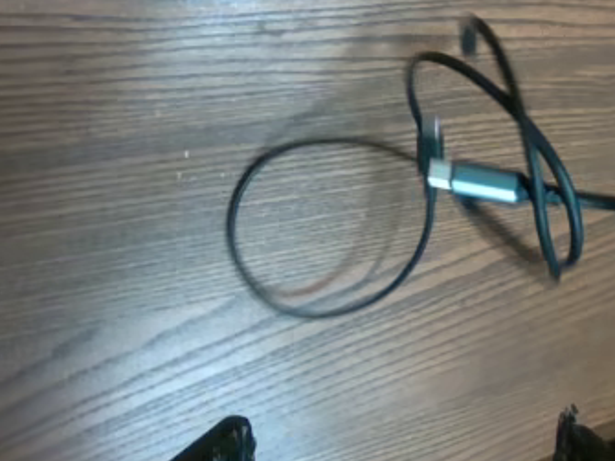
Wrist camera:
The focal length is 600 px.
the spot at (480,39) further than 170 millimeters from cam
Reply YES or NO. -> YES
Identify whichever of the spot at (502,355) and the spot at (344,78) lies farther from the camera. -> the spot at (502,355)
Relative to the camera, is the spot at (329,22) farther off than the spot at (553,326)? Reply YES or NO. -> NO
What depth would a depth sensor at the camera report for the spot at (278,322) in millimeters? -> approximately 342 millimeters
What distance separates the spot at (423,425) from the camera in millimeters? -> approximately 392 millimeters
